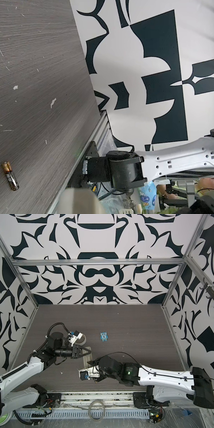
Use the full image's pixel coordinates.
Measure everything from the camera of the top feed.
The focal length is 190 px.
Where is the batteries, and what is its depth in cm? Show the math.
Position in the image: (10, 176)
Edge pixels: (4, 162), (15, 190)
Span in pixels = sqrt((15 - 4)**2 + (190 - 162)**2) = 30 px
Real span ~ 4.4 cm
Distance from the camera = focal length * real span / span in pixels = 190 * 4.4 / 30 = 27.9 cm
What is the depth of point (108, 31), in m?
0.65
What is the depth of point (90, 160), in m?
0.49
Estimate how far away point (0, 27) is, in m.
0.31
